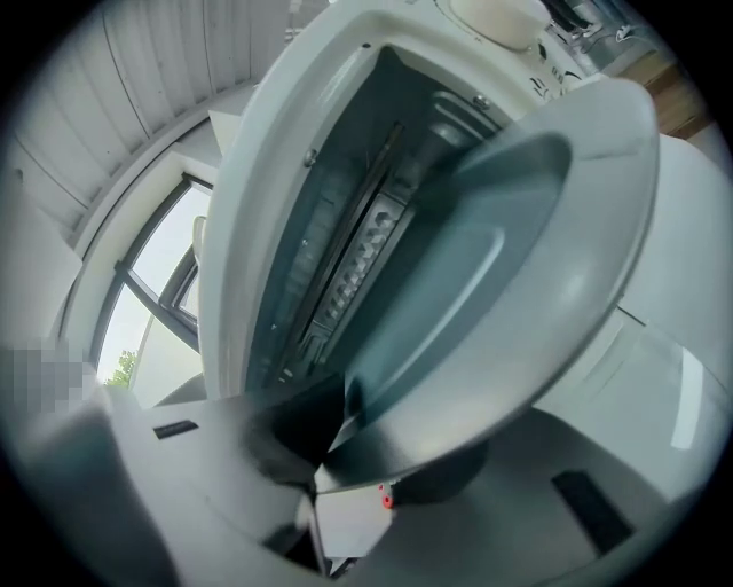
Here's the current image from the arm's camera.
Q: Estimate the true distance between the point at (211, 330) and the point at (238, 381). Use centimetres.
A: 4.5
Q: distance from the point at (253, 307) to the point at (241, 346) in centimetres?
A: 2.6
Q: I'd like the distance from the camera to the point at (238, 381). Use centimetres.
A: 8.8
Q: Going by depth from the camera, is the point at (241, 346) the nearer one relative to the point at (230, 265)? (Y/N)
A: N
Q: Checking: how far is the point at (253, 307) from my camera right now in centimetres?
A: 6.9
